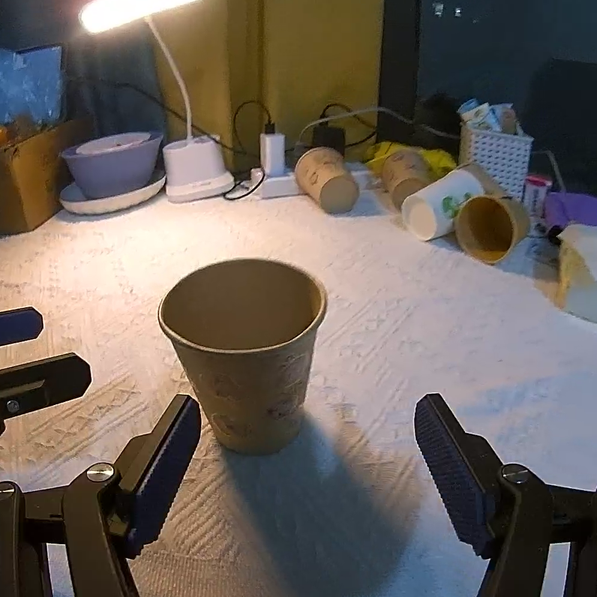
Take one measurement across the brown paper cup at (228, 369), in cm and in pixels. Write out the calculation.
True size ≈ 9.1 cm
Edge pixels: (214, 432), (254, 258)
Apparent size = √((254 − 214)² + (432 − 258)²) = 179 px
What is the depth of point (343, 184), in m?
0.44
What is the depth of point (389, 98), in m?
0.54
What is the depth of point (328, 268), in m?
0.34
